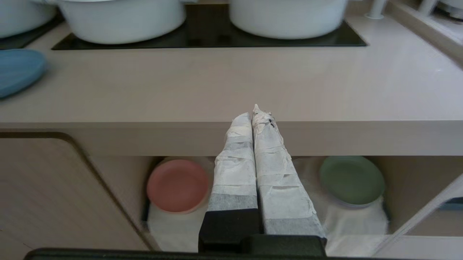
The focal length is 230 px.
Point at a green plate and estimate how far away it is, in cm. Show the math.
Pixel: (352, 180)
Edges: (319, 180), (384, 180)
Apparent size = 384 − 319 = 65 px
Physical size ≈ 19.8 cm
Depth = focal length × physical size / apparent size = 230 × 19.8 / 65 = 70.1 cm
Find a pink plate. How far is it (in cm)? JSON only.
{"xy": [178, 185], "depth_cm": 76.9}
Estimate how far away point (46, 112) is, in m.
0.409
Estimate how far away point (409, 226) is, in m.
0.659
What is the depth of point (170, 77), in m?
0.482
